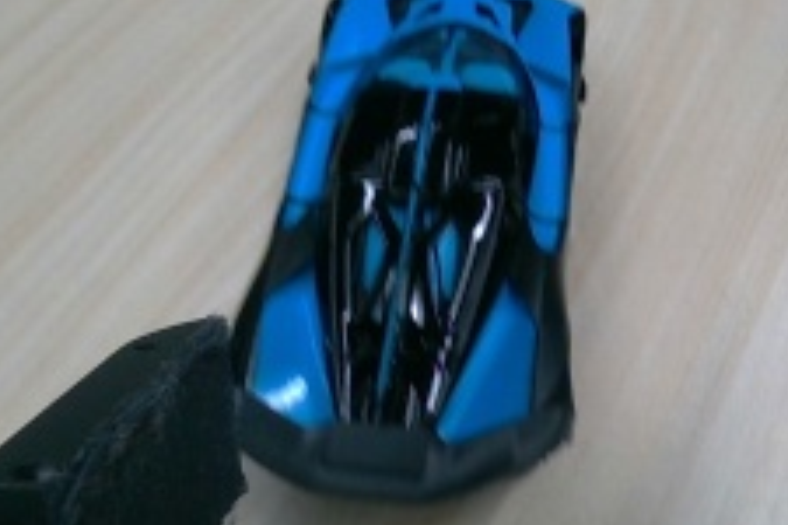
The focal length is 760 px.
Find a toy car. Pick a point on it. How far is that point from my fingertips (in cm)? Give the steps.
Where the fingertips would meet: pixel (551, 355), depth ≈ 11.4 cm
Toy car: pixel (401, 323), depth ≈ 14.5 cm
Forward = object depth − fingertip depth = 14.5 − 11.4 = 3.1 cm
Right of the fingertips ≈ -2.6 cm
Down from the fingertips ≈ -0.4 cm
Distance = √(forward² + right² + down²) = √(3.1² + (-2.6)² + (-0.4)²) = 4.1 cm
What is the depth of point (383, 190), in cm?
15.9
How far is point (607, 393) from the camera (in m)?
0.168
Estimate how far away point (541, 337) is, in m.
0.145
